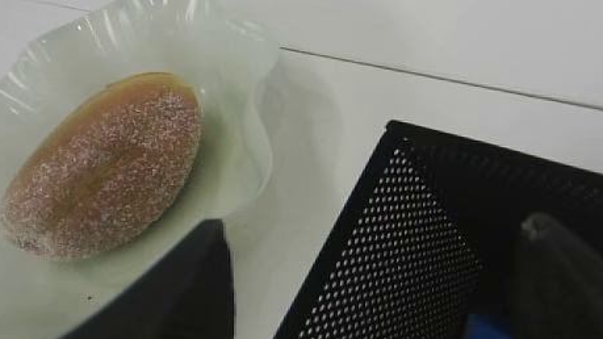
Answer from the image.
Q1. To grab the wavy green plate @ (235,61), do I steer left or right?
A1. Left.

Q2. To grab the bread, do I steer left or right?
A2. Left.

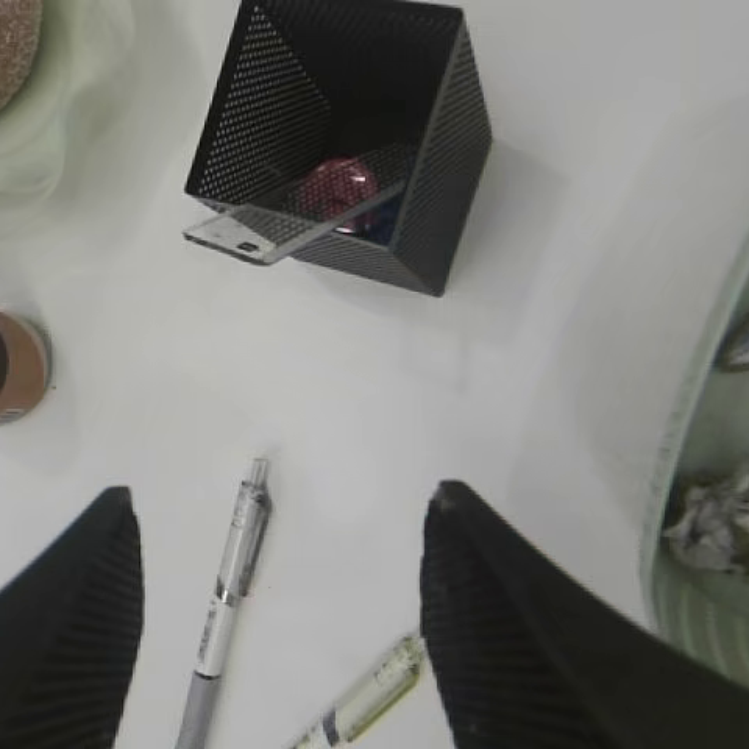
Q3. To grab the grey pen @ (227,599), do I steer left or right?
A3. Left.

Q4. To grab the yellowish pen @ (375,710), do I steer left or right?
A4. Right.

